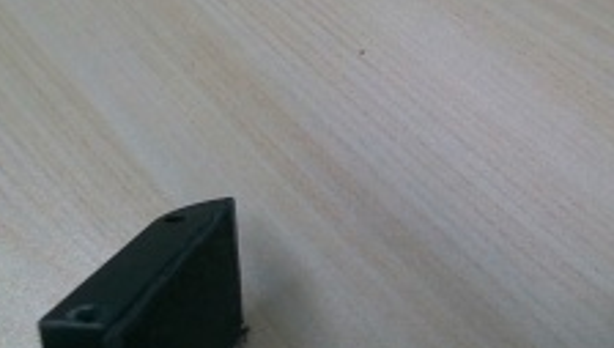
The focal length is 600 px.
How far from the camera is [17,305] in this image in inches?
4.46

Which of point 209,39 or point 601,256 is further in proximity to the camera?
point 209,39

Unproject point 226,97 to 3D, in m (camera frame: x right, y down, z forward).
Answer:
(-0.016, -0.016, 0.131)

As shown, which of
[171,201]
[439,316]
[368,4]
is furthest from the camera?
[368,4]

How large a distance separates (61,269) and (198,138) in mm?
35

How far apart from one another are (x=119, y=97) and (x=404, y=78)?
0.199 feet

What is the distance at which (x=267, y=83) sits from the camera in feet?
0.432

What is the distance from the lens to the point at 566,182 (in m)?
0.108

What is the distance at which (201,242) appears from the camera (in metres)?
0.078

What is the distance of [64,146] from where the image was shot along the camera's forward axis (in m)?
0.130

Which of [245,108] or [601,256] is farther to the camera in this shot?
[245,108]

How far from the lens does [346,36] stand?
135 mm

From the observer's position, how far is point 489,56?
0.127 metres

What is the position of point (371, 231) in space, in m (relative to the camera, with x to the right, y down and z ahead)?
(0.012, 0.011, 0.110)

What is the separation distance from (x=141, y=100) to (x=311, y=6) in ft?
0.142

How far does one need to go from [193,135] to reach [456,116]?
0.176 ft

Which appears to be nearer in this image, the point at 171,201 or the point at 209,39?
the point at 171,201

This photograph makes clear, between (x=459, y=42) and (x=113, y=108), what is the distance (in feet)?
0.247

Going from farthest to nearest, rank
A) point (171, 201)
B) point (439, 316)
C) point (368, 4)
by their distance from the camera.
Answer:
point (368, 4) > point (171, 201) > point (439, 316)

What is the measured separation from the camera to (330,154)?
0.393 feet

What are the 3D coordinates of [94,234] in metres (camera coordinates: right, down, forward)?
(-0.039, 0.011, 0.118)

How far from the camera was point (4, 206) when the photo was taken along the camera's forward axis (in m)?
0.125
